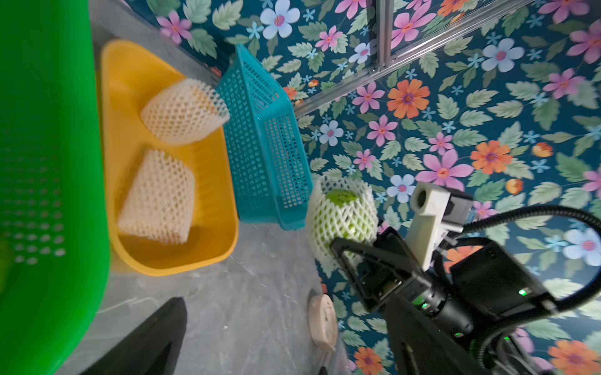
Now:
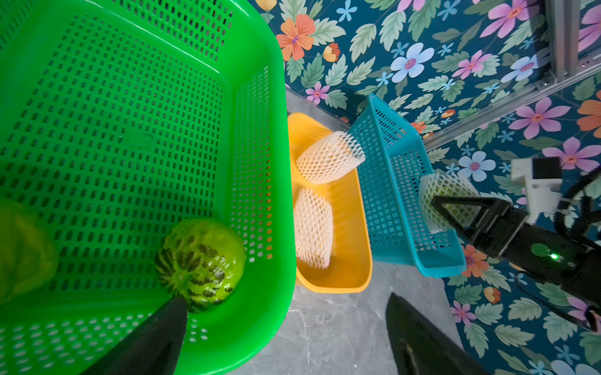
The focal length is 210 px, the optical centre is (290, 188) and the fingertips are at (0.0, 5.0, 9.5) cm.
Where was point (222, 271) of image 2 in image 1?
out of view
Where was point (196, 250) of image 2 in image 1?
out of view
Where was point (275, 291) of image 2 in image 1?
[71, 304]
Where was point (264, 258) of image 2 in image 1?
[52, 255]
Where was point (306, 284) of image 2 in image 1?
[150, 272]
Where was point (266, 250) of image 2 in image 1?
[55, 243]
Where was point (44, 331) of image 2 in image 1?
out of view
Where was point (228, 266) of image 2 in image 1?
out of view
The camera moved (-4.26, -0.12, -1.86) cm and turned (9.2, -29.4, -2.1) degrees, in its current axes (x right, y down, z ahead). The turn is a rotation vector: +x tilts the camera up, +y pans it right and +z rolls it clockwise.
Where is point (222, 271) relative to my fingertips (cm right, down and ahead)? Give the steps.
Match in image 1: out of view, so can't triangulate
Depth ≈ 16.6 cm
Right of the camera ≈ -5.3 cm
Down from the camera ≈ 6.1 cm
Offset = (right, down, depth) − fingertips = (-5.3, 6.1, 16.6) − (0.0, 5.0, 9.5) = (-5.3, 1.1, 7.1) cm
Is that point where the fingertips would close? no
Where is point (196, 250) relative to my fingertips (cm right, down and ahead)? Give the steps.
Match in image 1: out of view, so can't triangulate
Depth ≈ 16.2 cm
Right of the camera ≈ -7.2 cm
Down from the camera ≈ 4.5 cm
Offset = (right, down, depth) − fingertips = (-7.2, 4.5, 16.2) − (0.0, 5.0, 9.5) = (-7.2, -0.5, 6.7) cm
Is that point where the fingertips would close? no
